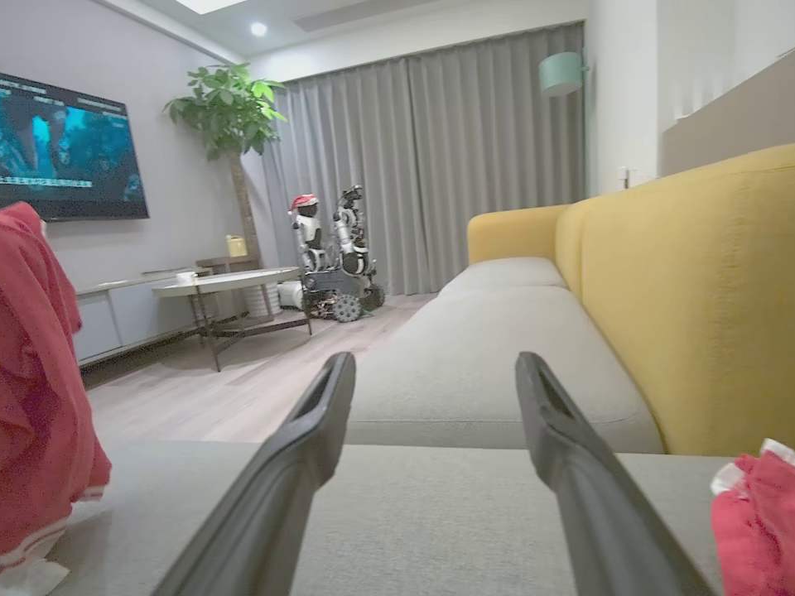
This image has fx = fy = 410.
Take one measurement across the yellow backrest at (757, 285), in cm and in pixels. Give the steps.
True size: about 34.6 cm
Edge pixels: (757, 152), (757, 445)
Apparent size = 445 - 152 = 293 px
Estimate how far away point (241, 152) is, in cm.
324.1
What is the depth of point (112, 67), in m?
2.450
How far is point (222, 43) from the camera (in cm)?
335.5
